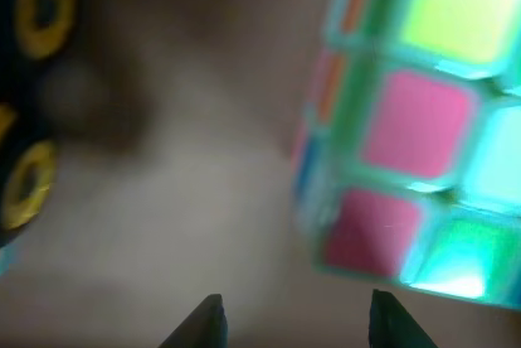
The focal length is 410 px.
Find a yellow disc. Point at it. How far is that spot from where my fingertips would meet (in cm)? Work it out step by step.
Where the fingertips would meet: at (286, 316), depth: about 9.5 cm
Yellow disc: at (27, 192), depth: about 9.4 cm
Ahead = object depth - fingertip depth = 9.4 - 9.5 = -0.1 cm
Right of the fingertips: about -6.0 cm
Down from the fingertips: about -2.9 cm
Straight-line distance = sqrt(ahead^2 + right^2 + down^2) = sqrt((-0.1)^2 + (-6.0)^2 + (-2.9)^2) = 6.7 cm
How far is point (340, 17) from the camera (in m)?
0.100
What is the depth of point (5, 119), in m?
0.084
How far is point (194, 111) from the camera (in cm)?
11.5
